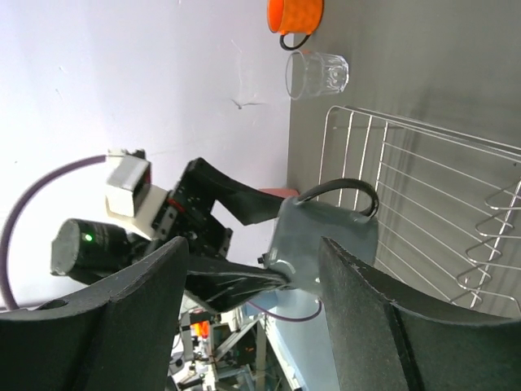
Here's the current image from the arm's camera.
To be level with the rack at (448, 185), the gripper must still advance 18.3 centimetres.
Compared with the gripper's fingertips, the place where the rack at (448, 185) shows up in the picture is higher.
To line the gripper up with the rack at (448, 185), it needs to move 23.7 centimetres right.
